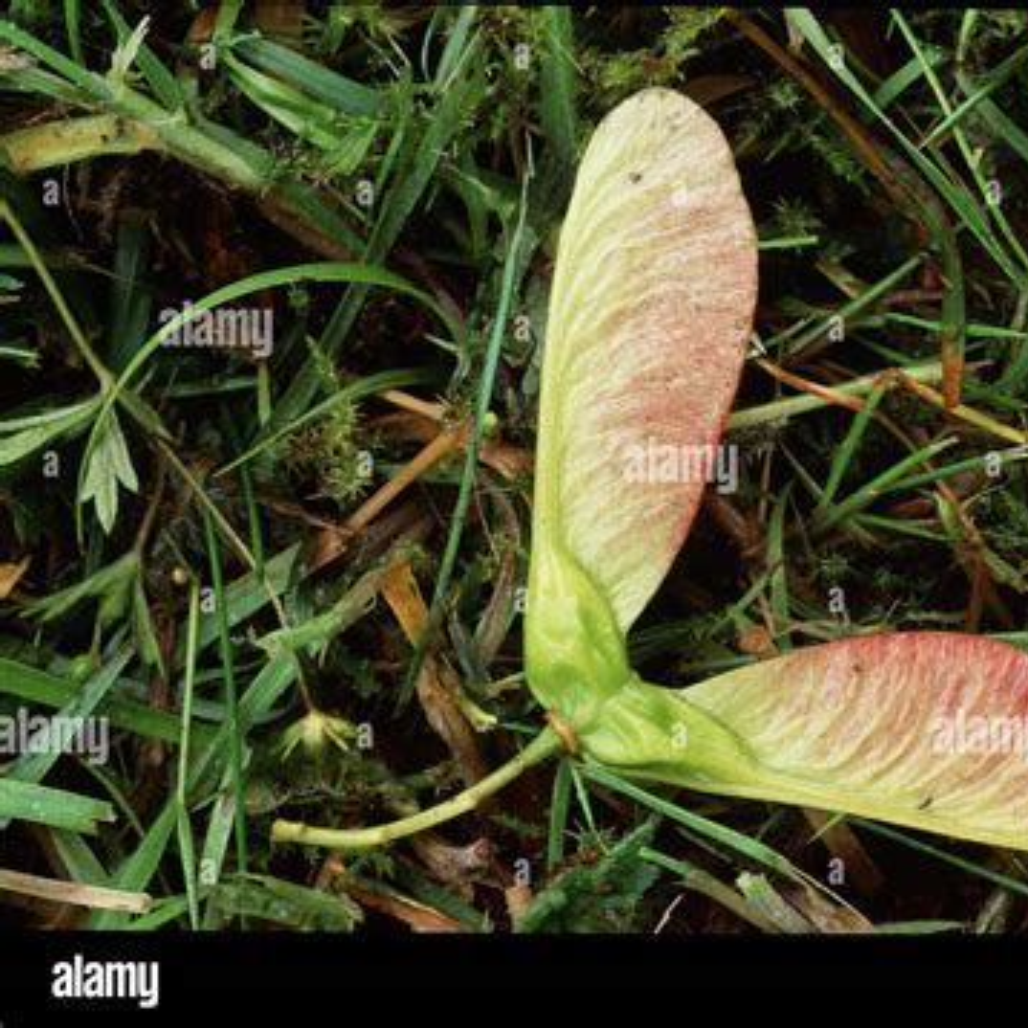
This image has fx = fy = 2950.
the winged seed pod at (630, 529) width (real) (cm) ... 4.1
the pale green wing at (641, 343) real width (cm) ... 1.0
